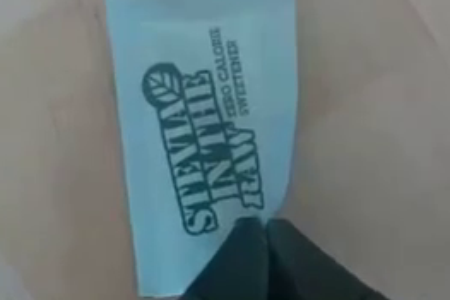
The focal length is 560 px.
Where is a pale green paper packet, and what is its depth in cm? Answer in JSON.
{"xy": [202, 26], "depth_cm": 10.1}
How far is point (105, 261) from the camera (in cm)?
10.9
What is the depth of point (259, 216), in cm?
10.4
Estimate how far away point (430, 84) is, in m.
0.10
